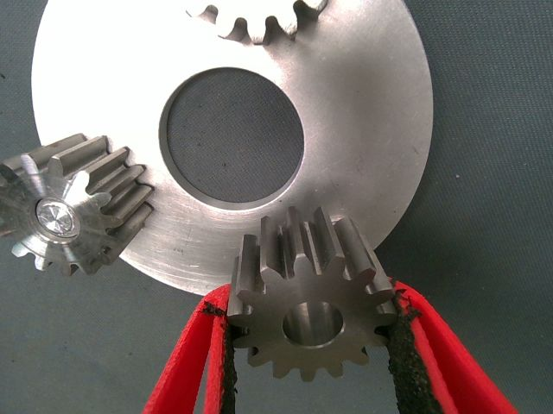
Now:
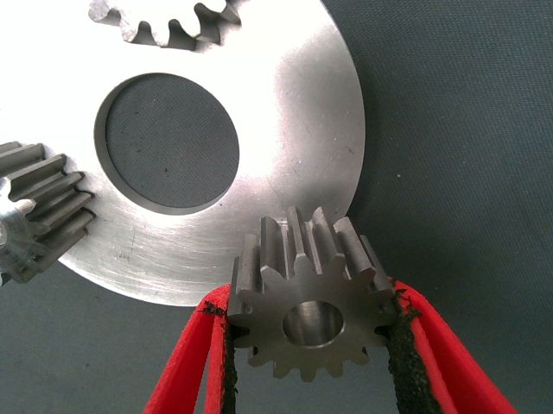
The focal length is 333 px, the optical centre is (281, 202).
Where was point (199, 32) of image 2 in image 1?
[295, 29]
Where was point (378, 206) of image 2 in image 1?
[434, 206]
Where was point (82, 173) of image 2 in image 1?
[144, 166]
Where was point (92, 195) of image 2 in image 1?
[153, 188]
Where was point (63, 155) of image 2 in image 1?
[127, 148]
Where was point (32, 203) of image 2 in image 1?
[108, 196]
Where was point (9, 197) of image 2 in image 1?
[86, 190]
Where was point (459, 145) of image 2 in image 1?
[521, 147]
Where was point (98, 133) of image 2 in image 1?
[161, 126]
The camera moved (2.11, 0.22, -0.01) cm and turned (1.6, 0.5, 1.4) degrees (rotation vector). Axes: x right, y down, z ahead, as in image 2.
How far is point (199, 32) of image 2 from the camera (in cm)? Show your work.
Match in image 1: (295, 29)
Lens distortion: small
Without the rotation = (295, 29) rotated by (-1.6, -0.5, -1.4) degrees = (288, 40)
Parallax in x = 288 − 199 = 89 px
Pixels from centre = 288 − 281 = 7 px
Depth = (focal length × move right − pixels from centre × move ahead) / parallax = (333 × 2.11 − 7 × (-0.01)) / 89 = (702.63 − (-0.07)) / 89 = 702.7 / 89 = 7.9 cm
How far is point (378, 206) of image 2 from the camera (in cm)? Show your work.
Match in image 1: (434, 206)
Lens distortion: small
Without the rotation = (434, 206) rotated by (-1.6, -0.5, -1.4) degrees = (431, 212)
Parallax in x = 431 − 378 = 53 px
Pixels from centre = 431 − 281 = 150 px
Depth = (focal length × move right − pixels from centre × move ahead) / parallax = (333 × 2.11 − 150 × (-0.01)) / 53 = (702.63 − (-1.5)) / 53 = 704.13 / 53 = 13.3 cm
